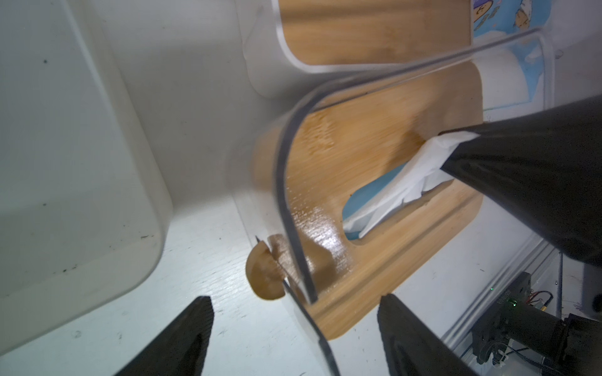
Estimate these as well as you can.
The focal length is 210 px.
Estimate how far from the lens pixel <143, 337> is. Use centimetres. 13.5 cm
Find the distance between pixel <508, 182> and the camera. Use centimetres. 9.8 cm
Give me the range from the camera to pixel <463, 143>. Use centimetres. 10.9 cm
